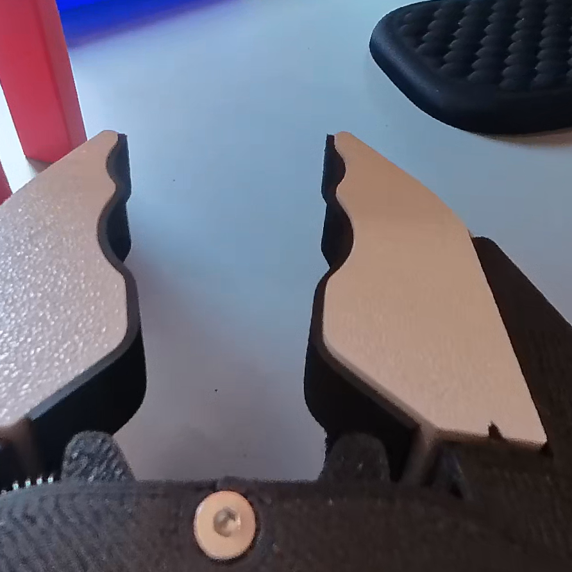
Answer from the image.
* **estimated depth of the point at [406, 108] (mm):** 288
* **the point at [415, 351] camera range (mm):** 78
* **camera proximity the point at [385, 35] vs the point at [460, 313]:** point at [460, 313]
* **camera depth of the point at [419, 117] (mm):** 283
